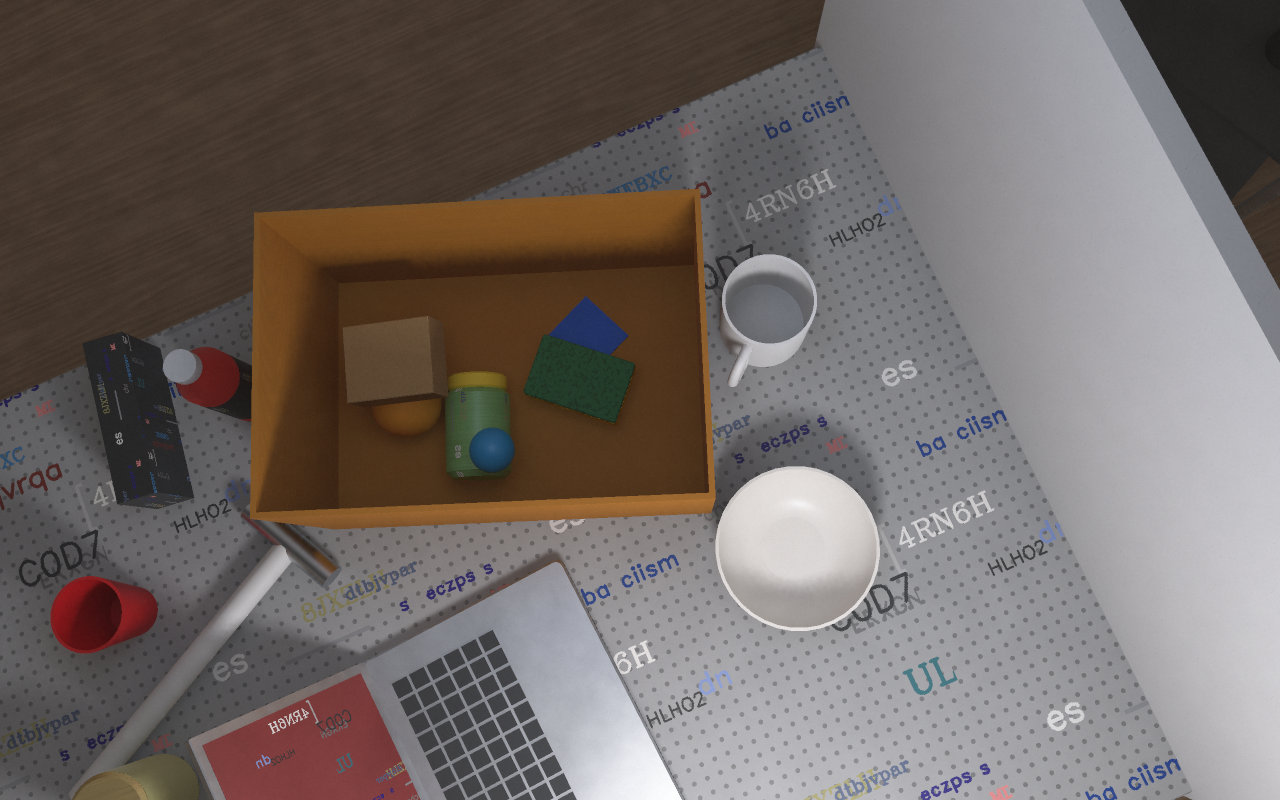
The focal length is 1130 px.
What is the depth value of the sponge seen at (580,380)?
From where the picture was taken, the sponge seen at (580,380) is about 111.2 centimeters away.
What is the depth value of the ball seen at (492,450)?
From where the picture was taken, the ball seen at (492,450) is about 103.5 centimeters away.
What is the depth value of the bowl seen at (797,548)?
From where the picture was taken, the bowl seen at (797,548) is about 110.8 centimeters away.
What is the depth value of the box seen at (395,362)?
From where the picture was taken, the box seen at (395,362) is about 104.1 centimeters away.
